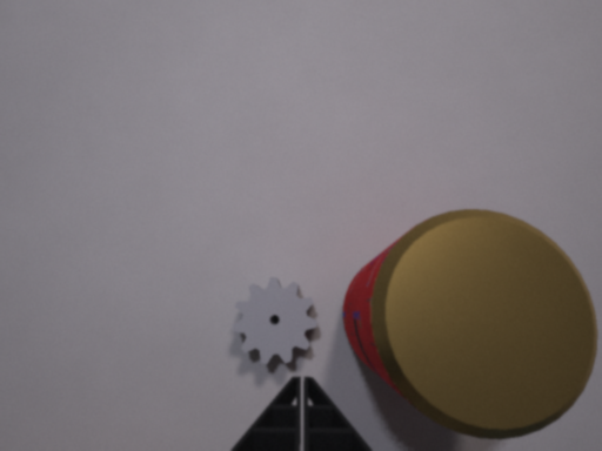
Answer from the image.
(1) Depth of the gear at 263,327 from the viewer?
Solution: 0.208 m
(2) Is the point at 61,45 nearer the camera than the can at 476,323, or is it the reverse?
Solution: the can at 476,323
(3) Length of the straight line joining the point at 586,58 and the gear at 263,327?
Solution: 0.286 m
(4) How far back from the lens is the point at 48,15?
Solution: 0.280 m
(5) Guess how far the point at 586,58 is from the lens.
Solution: 0.266 m
